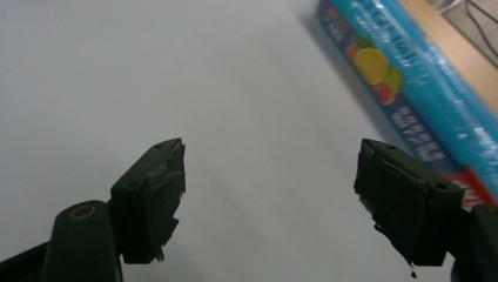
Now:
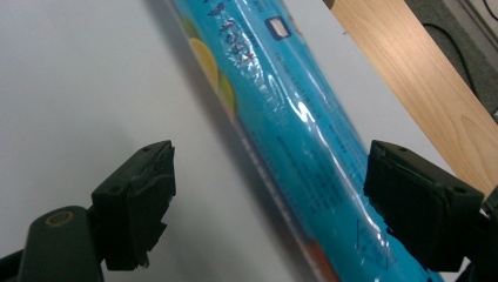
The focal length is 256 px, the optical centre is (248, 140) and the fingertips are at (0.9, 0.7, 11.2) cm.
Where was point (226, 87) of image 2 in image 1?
[393, 80]
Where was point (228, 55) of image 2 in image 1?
[398, 54]
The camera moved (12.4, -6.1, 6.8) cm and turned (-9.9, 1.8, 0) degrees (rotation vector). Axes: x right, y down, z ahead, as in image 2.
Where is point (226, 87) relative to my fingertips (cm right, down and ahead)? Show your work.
Same point in image 1: (393, 80)
Lens distortion: small
With the camera's turn undone = (393, 80) rotated by (9.9, -1.8, 0) degrees = (391, 32)
Disparity in x = 391 − 226 = 165 px
Pixels from centre = 391 − 248 = 143 px
Depth = (focal length × move right − pixels from centre × move ahead) / disparity = (256 × 12.4 − 143 × 6.8) / 165 = (3174.4 − 972.4) / 165 = 2202 / 165 = 13.3 cm
Right of the camera = (x − centre x) × depth / focal length = (226 − 248) × 13.3 / 256 = -1.1 cm
Down from the camera = (y − centre y) × depth / focal length = (87 − 140) × 13.3 / 256 = -2.8 cm
Offset = (right, down, depth) − fingertips = (-1.1, -2.8, 13.3) − (0.9, 0.7, 11.2) = (-2.0, -3.5, 2.1) cm
Would the fingertips close on that exact spot? no
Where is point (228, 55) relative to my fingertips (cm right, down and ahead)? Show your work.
Same point in image 1: (398, 54)
Lens distortion: small
With the camera's turn undone = (398, 54) rotated by (9.9, -1.8, 0) degrees = (398, 3)
Disparity in x = 398 − 228 = 170 px
Pixels from centre = 398 − 248 = 150 px
Depth = (focal length × move right − pixels from centre × move ahead) / disparity = (256 × 12.4 − 150 × 6.8) / 170 = (3174.4 − 1020) / 170 = 2154.4 / 170 = 12.7 cm
Right of the camera = (x − centre x) × depth / focal length = (228 − 248) × 12.7 / 256 = -1.0 cm
Down from the camera = (y − centre y) × depth / focal length = (55 − 140) × 12.7 / 256 = -4.2 cm
Offset = (right, down, depth) − fingertips = (-1.0, -4.2, 12.7) − (0.9, 0.7, 11.2) = (-1.9, -4.9, 1.5) cm
Would the fingertips close on that exact spot? no
